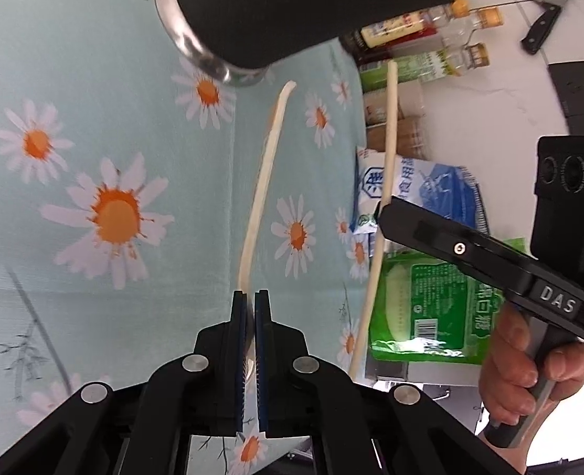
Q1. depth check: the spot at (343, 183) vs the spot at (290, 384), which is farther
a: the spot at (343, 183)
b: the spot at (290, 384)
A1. a

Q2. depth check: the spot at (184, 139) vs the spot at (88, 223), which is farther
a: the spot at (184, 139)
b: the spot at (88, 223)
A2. a

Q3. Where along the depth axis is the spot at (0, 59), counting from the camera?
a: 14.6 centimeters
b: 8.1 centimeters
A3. b

